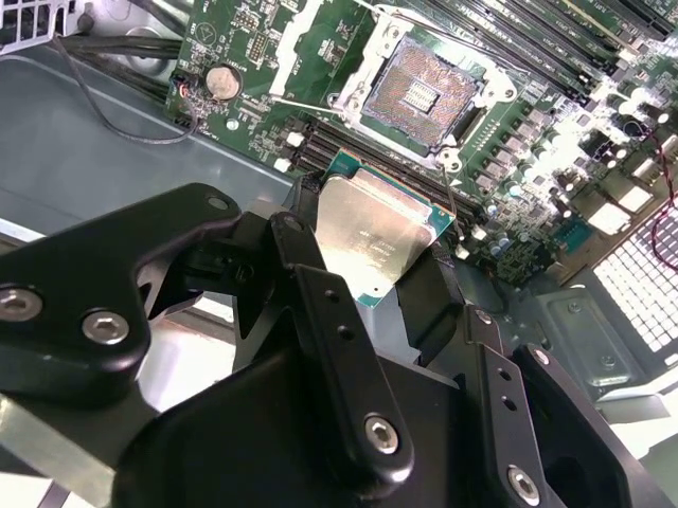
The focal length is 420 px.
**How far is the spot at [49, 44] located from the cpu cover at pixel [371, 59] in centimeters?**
19.2 centimeters

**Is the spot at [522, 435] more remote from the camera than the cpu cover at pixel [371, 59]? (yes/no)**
no

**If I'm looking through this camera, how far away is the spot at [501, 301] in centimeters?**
31.2 centimeters

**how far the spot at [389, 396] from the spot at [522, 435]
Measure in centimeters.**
3.0 centimeters

